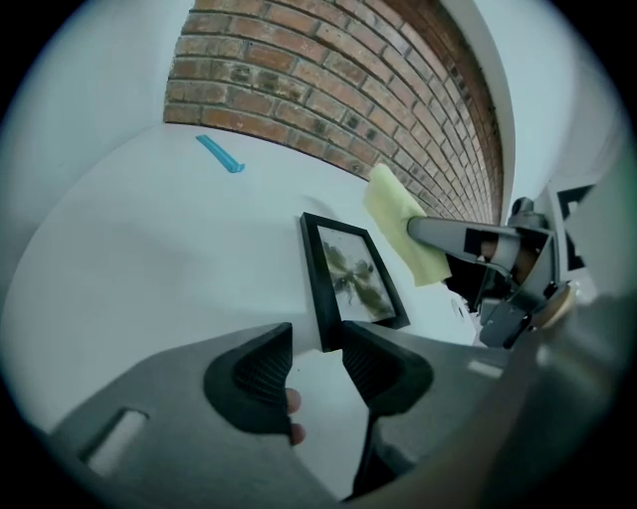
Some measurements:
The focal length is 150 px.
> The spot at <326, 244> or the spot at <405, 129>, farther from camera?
the spot at <405, 129>
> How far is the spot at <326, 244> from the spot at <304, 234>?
about 2.9 cm
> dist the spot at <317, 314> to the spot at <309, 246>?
about 6.8 cm
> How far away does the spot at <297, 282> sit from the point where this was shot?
about 13.3 cm
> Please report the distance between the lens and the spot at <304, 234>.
about 16.9 cm
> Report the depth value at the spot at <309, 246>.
about 15.4 cm
